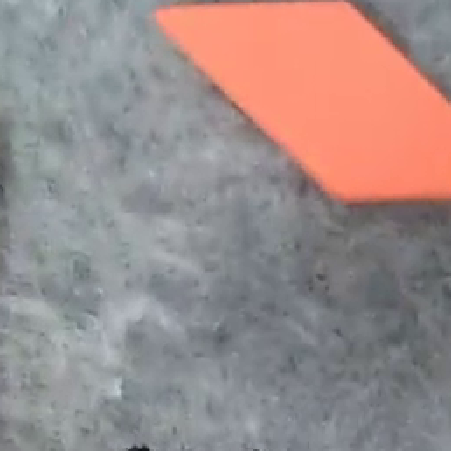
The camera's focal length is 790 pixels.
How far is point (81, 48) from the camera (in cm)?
15.3
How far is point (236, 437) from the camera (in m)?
0.156
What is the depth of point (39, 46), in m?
0.154
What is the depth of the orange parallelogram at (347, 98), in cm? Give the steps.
Real span ≈ 2.6 cm
Edges: (292, 156), (398, 47)
Apparent span = √((398 − 292)² + (156 − 47)²) = 152 px
Distance from the camera = focal length × real span ÷ apparent span = 790 × 2.6 ÷ 152 = 13.5 cm
